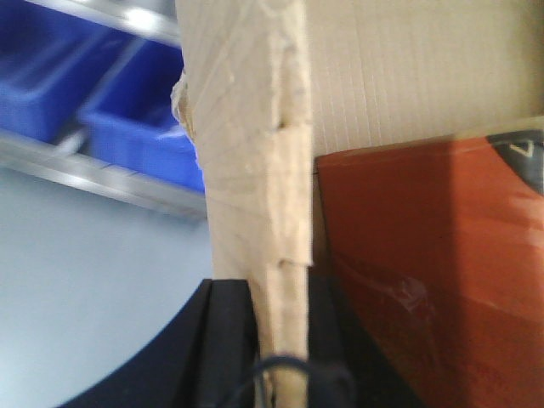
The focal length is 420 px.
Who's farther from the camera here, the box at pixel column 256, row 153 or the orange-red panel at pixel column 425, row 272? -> The orange-red panel.
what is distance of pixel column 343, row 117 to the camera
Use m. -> About 0.282 m.
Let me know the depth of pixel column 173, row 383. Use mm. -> About 68 mm.
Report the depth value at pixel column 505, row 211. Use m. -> About 0.123 m.
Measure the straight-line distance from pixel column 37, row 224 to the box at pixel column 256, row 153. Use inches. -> About 42.5 in.
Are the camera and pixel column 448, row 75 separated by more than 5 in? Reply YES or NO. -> YES.
